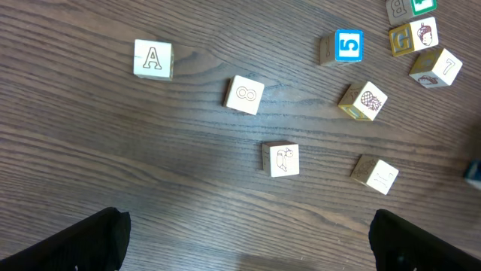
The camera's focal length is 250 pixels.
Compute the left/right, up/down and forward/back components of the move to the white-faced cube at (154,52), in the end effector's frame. Left: 7.4 cm / up: 4.5 cm / forward: 14.8 cm
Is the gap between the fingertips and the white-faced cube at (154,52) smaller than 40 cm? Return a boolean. True
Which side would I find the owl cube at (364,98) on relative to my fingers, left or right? right
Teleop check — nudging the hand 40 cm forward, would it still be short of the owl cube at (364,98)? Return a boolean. False
